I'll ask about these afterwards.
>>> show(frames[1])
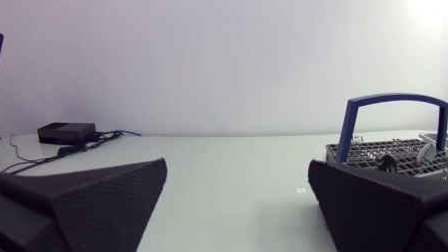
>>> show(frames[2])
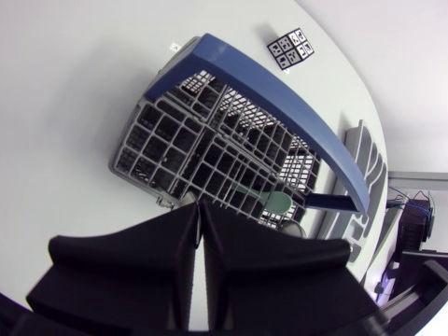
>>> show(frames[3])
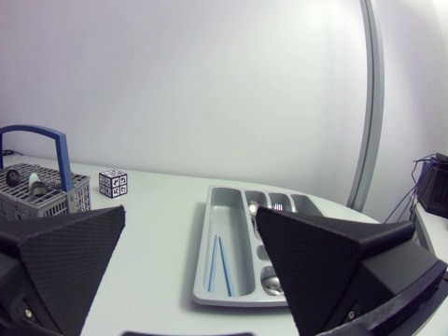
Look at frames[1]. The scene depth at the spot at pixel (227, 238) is 31.9 centimetres.
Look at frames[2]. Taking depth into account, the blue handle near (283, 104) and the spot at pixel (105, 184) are 24.1 centimetres apart.
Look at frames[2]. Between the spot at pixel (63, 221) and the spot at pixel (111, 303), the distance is 27.2 centimetres.
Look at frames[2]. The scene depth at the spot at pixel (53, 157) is 20.8 centimetres.
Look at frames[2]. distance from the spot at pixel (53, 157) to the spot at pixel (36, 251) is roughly 14.4 centimetres
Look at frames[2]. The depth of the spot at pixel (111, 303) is 2.9 centimetres.
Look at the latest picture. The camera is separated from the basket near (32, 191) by 20.7 centimetres.
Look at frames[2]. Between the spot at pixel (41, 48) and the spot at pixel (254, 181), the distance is 34.0 centimetres.
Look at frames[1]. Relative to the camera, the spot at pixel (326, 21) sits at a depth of 69.3 centimetres.
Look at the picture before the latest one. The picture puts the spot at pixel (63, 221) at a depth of 21.7 centimetres.
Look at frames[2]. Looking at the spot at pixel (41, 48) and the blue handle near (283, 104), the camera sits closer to the blue handle near (283, 104).
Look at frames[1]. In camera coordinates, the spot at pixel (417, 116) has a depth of 77.5 centimetres.
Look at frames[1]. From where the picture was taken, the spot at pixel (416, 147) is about 30.3 centimetres away.
